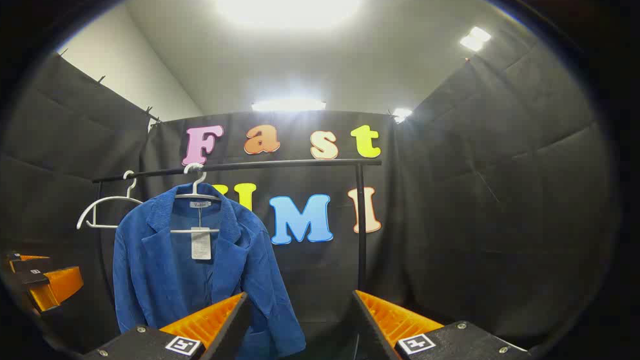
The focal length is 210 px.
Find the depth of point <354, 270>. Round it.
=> About 1.0 meters
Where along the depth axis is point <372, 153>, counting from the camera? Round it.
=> About 1.3 meters
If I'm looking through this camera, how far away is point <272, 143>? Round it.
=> About 1.2 meters
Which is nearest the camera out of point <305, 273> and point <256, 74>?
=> Point <305, 273>
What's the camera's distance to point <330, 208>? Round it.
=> About 1.2 meters
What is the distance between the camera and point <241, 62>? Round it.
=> About 1.9 meters
